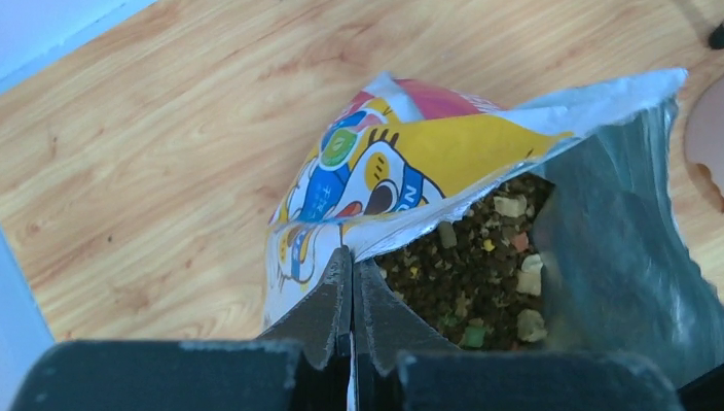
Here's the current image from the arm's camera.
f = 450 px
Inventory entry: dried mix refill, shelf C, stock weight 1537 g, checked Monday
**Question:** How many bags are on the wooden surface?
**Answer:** There is one bag.

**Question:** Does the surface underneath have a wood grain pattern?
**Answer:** Yes, it does.

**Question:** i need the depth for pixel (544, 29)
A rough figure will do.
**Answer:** 17 in

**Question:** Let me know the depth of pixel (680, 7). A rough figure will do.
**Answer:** 17 in

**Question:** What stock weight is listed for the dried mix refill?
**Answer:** 1537 g

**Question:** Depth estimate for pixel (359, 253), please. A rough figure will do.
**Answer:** 5 in

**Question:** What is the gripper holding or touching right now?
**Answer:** The gripper appears to be pinching the edge of the colourful printed bag.

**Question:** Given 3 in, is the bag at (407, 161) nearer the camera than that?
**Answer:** No

